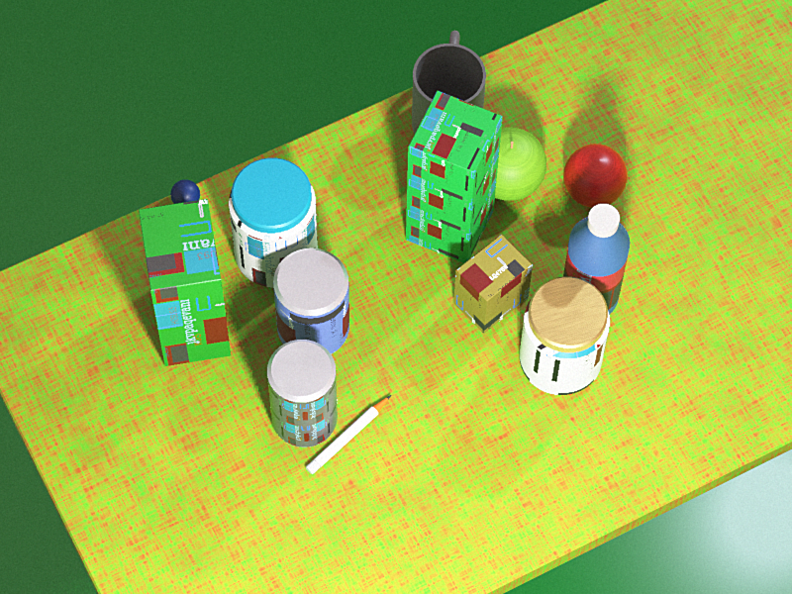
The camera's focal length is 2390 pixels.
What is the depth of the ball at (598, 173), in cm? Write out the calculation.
Actual span ≈ 6.5 cm
Endpoints: (563, 180), (626, 169)
Span in pixels = √((626 - 563)² + (180 - 169)²) = 64 px
Depth = focal length · actual span / span in pixels = 2390 · 6.5 / 64 = 242.7 cm
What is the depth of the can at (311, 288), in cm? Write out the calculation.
Actual span ≈ 9.2 cm
Endpoints: (311, 248), (311, 340)
Span in pixels = 340 - 248 = 92 px
Depth = focal length · actual span / span in pixels = 2390 · 9.2 / 92 = 239.0 cm
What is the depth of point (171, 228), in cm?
230.0
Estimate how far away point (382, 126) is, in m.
2.55
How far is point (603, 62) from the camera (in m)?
2.59
